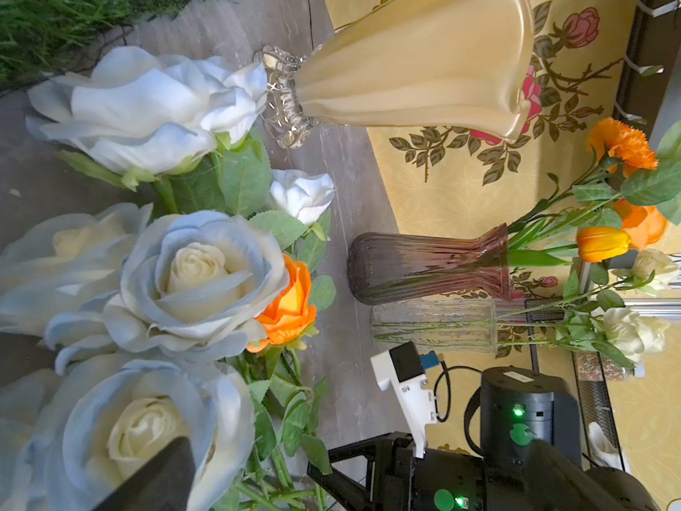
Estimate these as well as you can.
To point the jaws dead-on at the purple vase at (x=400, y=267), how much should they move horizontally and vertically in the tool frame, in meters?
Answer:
0.066 m right / 0.132 m down.
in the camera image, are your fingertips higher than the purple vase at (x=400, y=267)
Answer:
No.
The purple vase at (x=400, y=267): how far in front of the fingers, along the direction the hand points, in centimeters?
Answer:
About 36.2 cm.
